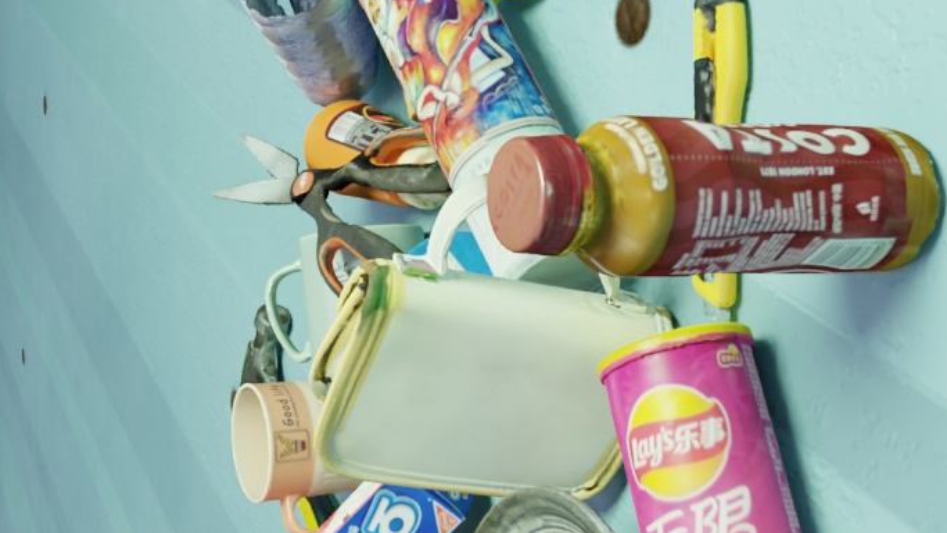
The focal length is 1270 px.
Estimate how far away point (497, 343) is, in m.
0.590
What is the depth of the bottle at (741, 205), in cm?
46.5
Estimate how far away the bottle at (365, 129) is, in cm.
84.8
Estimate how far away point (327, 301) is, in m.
0.814
